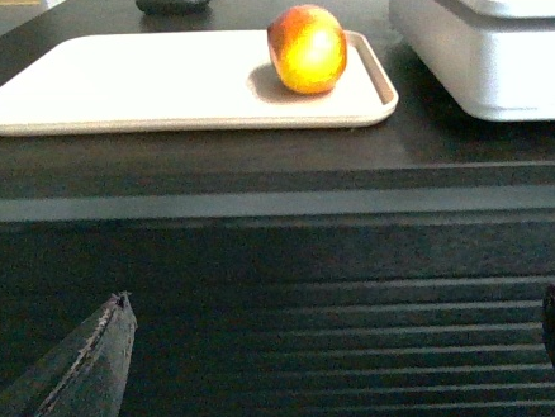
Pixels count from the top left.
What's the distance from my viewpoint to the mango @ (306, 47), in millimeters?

370 mm.

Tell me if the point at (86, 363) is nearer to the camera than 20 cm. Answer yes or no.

Yes.

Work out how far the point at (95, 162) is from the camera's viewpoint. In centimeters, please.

32.6 cm.

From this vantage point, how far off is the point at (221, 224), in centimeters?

32.1 cm.

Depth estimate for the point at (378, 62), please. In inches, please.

16.8 in.

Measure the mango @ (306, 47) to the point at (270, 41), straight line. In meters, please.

0.046 m.

